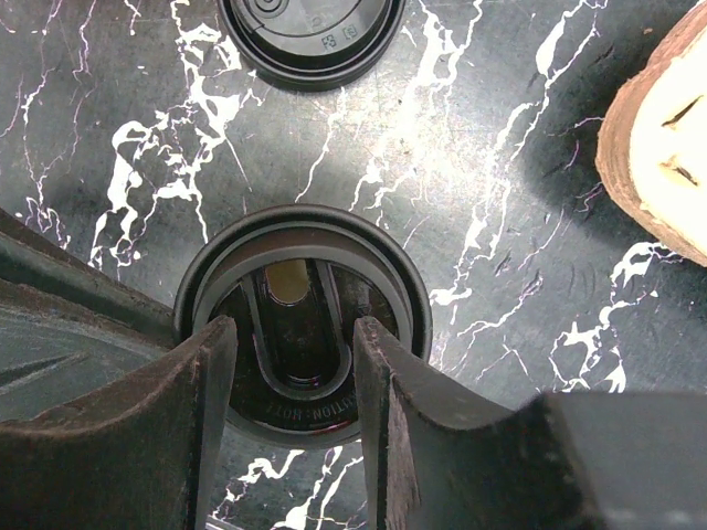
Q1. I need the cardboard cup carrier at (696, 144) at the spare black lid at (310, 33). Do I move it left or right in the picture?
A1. Left

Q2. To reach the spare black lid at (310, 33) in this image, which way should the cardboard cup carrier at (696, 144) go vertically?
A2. Up

